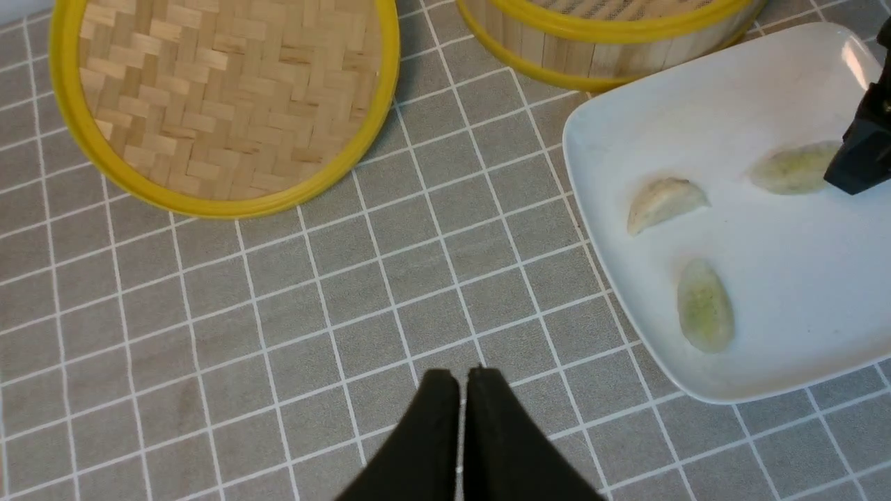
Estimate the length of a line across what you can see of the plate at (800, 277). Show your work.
Physical size ≈ 24.0 cm
Opposite edges: (703, 57), (812, 384)
Size in the image = √((812 − 703)² + (384 − 57)²) = 345 px
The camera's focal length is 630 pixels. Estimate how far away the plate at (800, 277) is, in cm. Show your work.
Depth = focal length × physical size / size in the image = 630 × 24.0 / 345 = 43.8 cm
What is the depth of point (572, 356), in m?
0.42
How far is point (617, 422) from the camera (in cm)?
40.5
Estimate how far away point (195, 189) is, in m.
0.47
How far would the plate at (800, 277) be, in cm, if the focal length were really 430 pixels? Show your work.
Depth = focal length × physical size / size in the image = 430 × 24.0 / 345 = 29.9 cm
